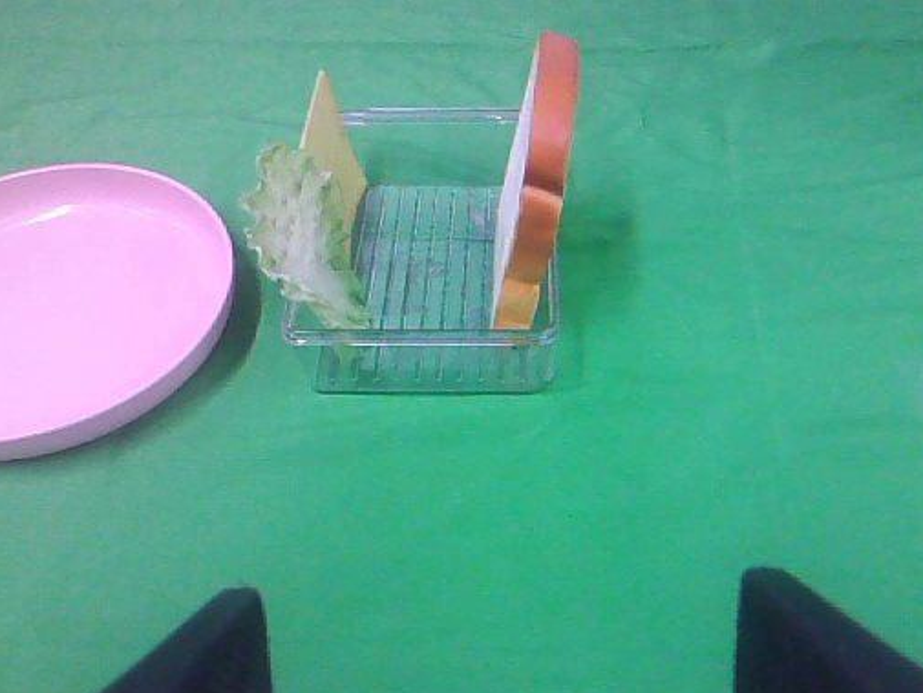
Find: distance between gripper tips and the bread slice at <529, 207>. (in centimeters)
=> 31.9 centimeters.
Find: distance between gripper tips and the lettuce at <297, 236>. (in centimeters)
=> 35.1 centimeters.
